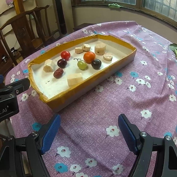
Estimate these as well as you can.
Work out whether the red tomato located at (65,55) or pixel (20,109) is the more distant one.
the red tomato located at (65,55)

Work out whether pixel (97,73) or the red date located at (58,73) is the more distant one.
the red date located at (58,73)

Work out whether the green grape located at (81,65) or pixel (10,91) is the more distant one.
the green grape located at (81,65)

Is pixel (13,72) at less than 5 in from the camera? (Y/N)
N

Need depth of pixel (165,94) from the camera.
approx. 18.8 cm

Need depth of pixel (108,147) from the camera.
approx. 13.9 cm

